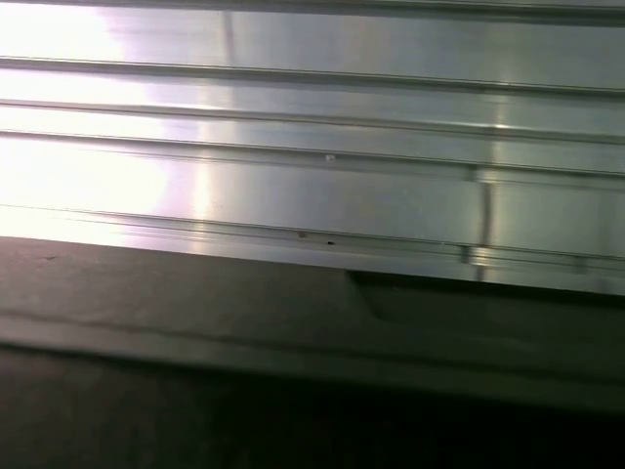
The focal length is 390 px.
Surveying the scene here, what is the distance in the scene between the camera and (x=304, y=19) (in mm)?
177

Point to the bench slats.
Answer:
(313,186)

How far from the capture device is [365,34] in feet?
0.58

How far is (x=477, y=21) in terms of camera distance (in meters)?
0.17
